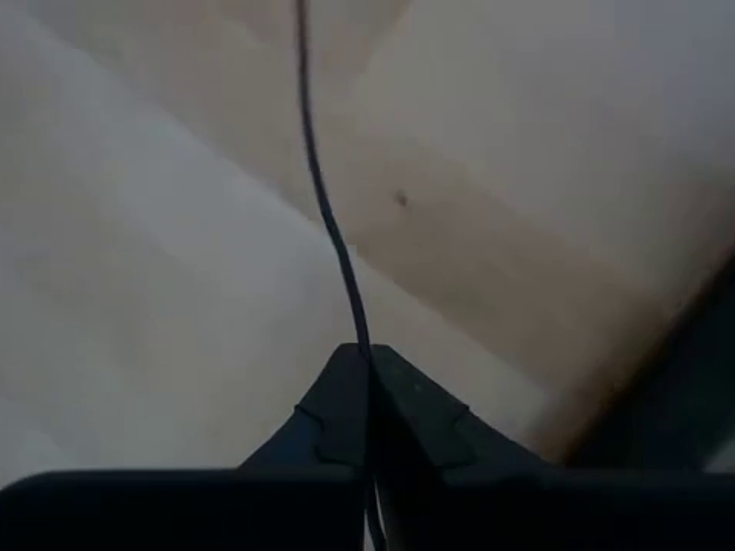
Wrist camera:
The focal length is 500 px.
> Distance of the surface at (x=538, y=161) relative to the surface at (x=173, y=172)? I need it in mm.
Approximately 123 mm.
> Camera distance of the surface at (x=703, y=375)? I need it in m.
I'd estimate 0.149 m.
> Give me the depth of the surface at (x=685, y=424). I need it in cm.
The depth is 15.0 cm.
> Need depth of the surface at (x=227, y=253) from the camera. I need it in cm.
It's 17.0 cm away.
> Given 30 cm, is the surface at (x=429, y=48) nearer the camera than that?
yes
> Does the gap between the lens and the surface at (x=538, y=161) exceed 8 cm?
yes
